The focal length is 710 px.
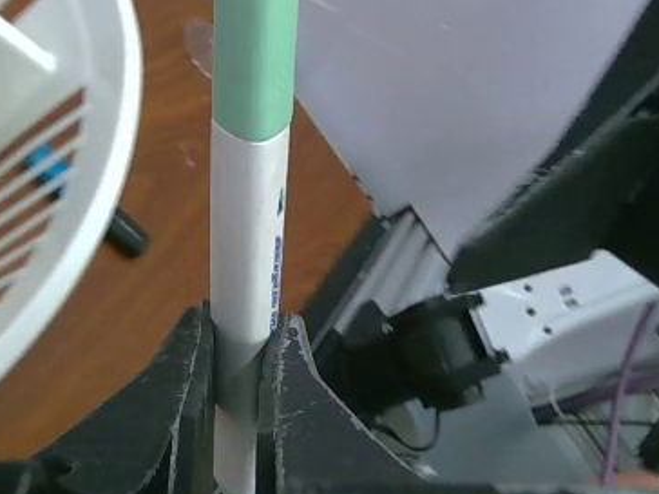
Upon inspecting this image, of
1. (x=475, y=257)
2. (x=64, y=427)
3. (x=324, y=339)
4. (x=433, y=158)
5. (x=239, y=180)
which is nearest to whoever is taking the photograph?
(x=64, y=427)

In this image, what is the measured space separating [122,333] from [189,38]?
33.8cm

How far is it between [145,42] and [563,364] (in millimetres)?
626

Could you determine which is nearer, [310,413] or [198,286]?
[310,413]

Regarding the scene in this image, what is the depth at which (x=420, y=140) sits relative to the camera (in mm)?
848

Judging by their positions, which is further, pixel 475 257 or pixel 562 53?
pixel 562 53

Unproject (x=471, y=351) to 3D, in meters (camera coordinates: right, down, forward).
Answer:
(0.109, 0.080, 0.560)

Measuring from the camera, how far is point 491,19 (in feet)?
2.473

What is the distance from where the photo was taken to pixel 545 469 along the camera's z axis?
0.871 meters

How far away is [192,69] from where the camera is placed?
0.678 m

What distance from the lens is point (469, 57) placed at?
78.1cm

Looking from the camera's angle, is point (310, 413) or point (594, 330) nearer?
point (310, 413)

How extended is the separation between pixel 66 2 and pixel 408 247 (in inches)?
21.42

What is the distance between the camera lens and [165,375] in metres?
0.107

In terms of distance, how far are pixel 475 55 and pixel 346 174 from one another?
0.640 ft

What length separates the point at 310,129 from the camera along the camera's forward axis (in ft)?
2.642

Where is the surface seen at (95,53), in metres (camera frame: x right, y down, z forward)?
(-0.131, -0.108, 0.380)

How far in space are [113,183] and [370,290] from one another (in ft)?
1.519

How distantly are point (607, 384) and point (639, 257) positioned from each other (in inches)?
27.38

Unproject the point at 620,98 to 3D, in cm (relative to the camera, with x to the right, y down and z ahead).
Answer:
(7.8, -4.0, 19.4)

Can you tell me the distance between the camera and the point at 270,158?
109mm

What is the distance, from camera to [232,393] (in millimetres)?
132

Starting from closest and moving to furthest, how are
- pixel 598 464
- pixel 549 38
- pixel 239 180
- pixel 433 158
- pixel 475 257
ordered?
pixel 239 180, pixel 475 257, pixel 549 38, pixel 433 158, pixel 598 464
